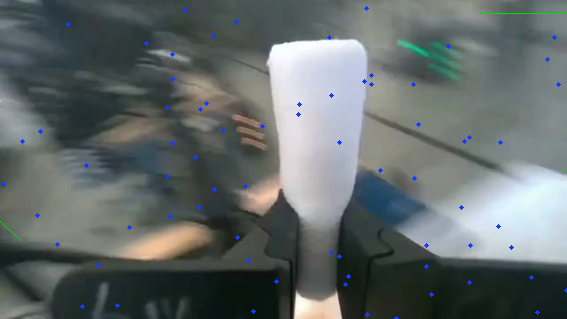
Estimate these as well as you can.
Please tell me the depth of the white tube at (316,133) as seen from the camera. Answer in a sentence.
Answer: Measured from the camera, the white tube at (316,133) is 7.8 cm away.
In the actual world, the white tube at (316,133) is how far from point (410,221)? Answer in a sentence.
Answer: The white tube at (316,133) and point (410,221) sit about 48.3 cm from each other.
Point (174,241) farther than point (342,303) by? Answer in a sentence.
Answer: The depth offset of point (174,241) relative to point (342,303) is 61.7 cm.
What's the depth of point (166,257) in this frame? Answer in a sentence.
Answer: From where the picture was taken, point (166,257) is about 65.5 cm away.
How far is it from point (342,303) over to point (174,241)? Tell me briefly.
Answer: As the crow flies, point (342,303) to point (174,241) is 69.6 cm.
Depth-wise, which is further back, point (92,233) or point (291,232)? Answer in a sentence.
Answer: Between point (92,233) and point (291,232), the greater distance from the camera belongs to point (92,233).
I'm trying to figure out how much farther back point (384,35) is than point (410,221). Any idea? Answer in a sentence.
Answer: The front-to-back separation from point (410,221) back to point (384,35) is 239.2 cm.
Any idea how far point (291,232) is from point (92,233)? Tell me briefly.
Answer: The distance of point (291,232) from point (92,233) is about 261.3 cm.
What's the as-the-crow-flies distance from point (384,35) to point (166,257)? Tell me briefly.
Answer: From point (384,35) to point (166,257) it is 296.5 cm.
